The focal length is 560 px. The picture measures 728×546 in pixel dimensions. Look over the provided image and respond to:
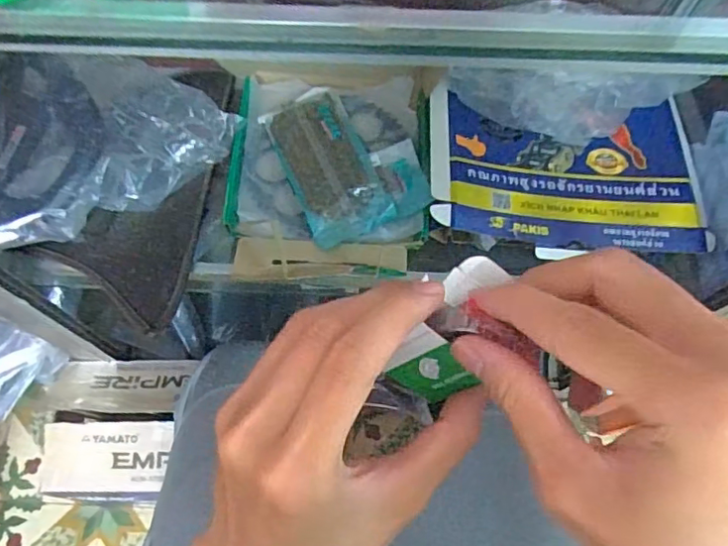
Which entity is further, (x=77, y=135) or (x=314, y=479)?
(x=77, y=135)

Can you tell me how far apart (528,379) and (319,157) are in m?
0.483

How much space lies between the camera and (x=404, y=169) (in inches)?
26.02

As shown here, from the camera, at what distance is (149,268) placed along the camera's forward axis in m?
0.623

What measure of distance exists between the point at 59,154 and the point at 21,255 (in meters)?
0.121

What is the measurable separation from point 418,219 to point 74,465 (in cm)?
58.5

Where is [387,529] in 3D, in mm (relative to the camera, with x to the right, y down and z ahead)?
(9, 102, 225)

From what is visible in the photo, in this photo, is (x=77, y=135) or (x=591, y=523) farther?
(x=77, y=135)

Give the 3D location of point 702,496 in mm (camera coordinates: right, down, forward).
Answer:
(92, 61, 157)

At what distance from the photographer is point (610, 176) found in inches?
24.67

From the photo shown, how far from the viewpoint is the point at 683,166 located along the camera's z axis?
2.065 feet

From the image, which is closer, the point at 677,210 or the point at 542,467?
the point at 542,467

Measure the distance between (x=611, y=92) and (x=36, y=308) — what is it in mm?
666

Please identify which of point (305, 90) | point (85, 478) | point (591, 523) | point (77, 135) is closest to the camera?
point (591, 523)

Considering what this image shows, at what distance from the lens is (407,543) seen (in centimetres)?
47.2

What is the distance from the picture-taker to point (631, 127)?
659 mm

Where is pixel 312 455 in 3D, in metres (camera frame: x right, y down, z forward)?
(-0.017, 0.061, 0.188)

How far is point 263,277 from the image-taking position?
1.923 ft

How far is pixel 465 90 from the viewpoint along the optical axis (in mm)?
643

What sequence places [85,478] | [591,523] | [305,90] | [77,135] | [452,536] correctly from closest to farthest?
1. [591,523]
2. [452,536]
3. [77,135]
4. [305,90]
5. [85,478]

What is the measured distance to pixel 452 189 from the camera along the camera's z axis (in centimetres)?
59.1

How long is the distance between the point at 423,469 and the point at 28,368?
0.856 m

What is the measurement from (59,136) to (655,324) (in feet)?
1.923
